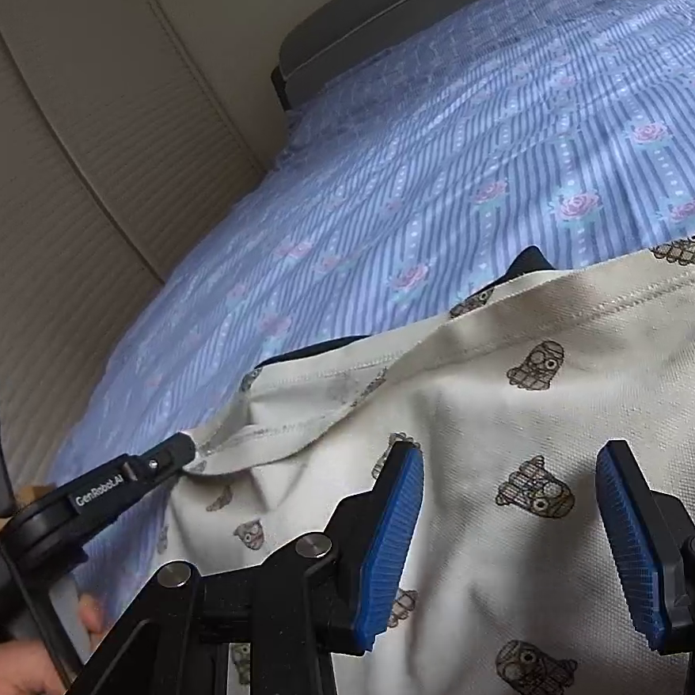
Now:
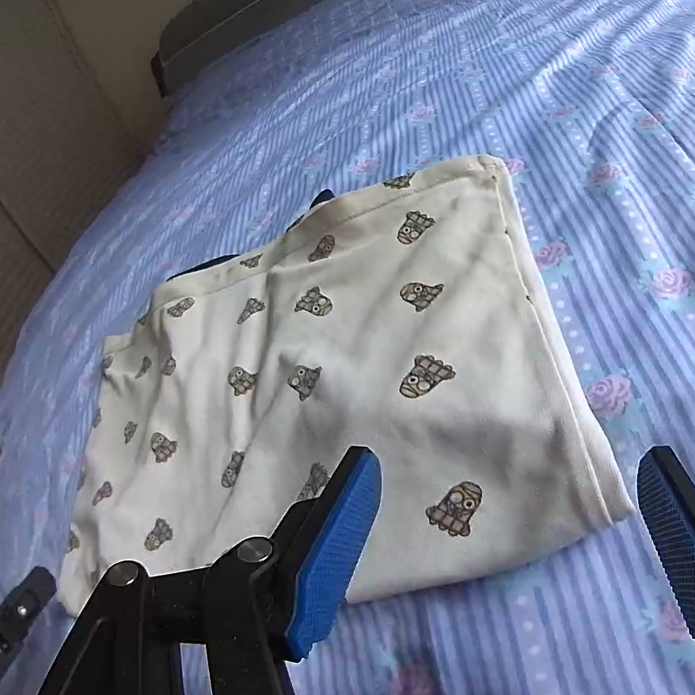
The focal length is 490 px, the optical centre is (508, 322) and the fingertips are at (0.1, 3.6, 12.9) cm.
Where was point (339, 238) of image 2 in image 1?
[575, 351]
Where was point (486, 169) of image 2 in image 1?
out of view
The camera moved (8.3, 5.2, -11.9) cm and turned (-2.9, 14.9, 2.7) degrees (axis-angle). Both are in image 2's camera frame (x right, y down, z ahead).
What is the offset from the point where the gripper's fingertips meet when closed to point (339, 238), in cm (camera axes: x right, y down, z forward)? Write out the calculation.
Match in image 1: (575, 351)
Lens distortion: too large to triangulate
Estimated depth ~ 28.3 cm
Right of the camera ~ -10.3 cm
Down from the camera ~ -5.1 cm
Offset = (right, down, depth) - fingertips = (-10.3, -5.1, 28.3) - (0.1, 3.6, 12.9) = (-10.4, -8.7, 15.4) cm
Would the fingertips close on that exact spot? no
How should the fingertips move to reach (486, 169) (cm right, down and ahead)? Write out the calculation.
Match in image 1: out of view, so can't triangulate
Estimated depth ~ 28.6 cm
Right of the camera ~ -1.4 cm
Down from the camera ~ -9.3 cm
Offset = (right, down, depth) - fingertips = (-1.4, -9.3, 28.6) - (0.1, 3.6, 12.9) = (-1.5, -12.9, 15.7) cm
Would the fingertips close on that exact spot? no
